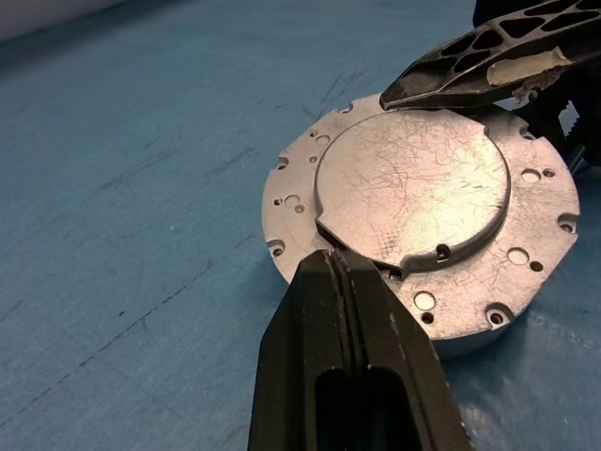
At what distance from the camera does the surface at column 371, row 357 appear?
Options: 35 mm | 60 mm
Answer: 60 mm
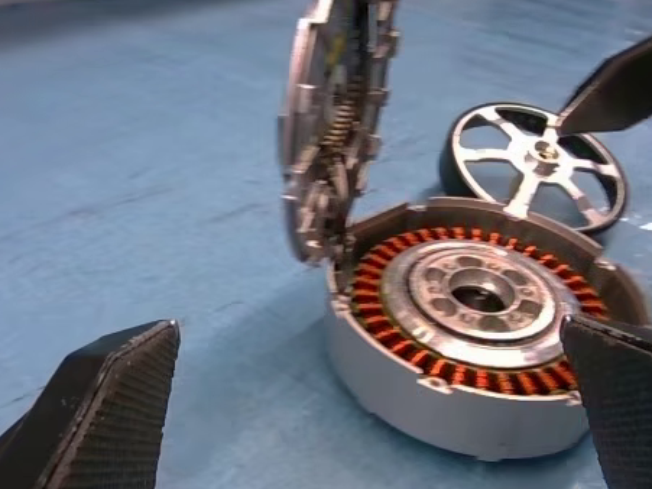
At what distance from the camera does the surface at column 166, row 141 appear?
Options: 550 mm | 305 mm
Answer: 305 mm
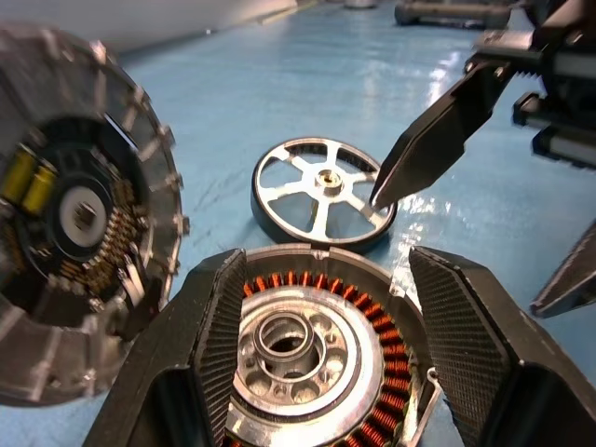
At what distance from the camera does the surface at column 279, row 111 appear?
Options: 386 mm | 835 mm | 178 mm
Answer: 386 mm
